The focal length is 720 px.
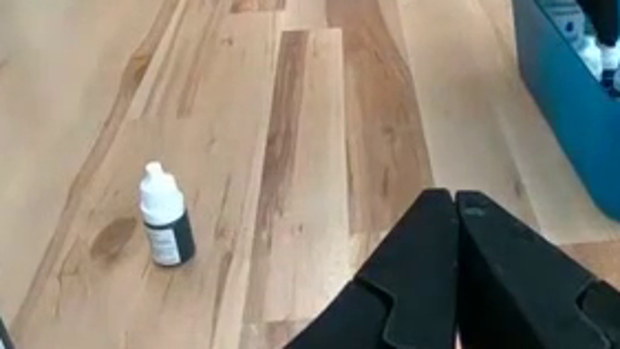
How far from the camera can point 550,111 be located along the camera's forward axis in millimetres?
376

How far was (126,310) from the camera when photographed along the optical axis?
1.026 ft

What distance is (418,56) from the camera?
1.553ft

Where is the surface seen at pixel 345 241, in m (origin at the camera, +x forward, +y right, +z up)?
(0.332, 0.017, -0.030)

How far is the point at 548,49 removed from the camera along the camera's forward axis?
359mm

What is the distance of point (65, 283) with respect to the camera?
33.1 cm

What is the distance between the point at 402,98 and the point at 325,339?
0.376 metres

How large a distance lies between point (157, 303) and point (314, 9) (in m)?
0.308

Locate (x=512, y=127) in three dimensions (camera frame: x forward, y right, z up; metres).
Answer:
(0.394, 0.115, 0.026)

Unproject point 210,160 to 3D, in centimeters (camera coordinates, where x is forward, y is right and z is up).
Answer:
(39.9, -5.2, 0.9)

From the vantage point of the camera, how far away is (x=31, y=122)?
0.451m

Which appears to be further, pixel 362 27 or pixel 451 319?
pixel 362 27

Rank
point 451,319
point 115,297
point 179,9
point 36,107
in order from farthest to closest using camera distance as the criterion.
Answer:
1. point 179,9
2. point 36,107
3. point 115,297
4. point 451,319

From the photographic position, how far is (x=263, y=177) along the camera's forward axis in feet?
1.246

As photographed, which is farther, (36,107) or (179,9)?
(179,9)

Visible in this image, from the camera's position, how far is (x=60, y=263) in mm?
343

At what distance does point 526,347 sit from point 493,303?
0.035 ft

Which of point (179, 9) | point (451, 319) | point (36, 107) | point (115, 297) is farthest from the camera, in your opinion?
point (179, 9)

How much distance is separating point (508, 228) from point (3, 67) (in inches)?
19.69

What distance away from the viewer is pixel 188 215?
361mm

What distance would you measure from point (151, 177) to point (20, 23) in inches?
13.30

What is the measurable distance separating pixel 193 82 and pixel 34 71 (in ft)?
0.389

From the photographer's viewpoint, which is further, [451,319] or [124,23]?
[124,23]
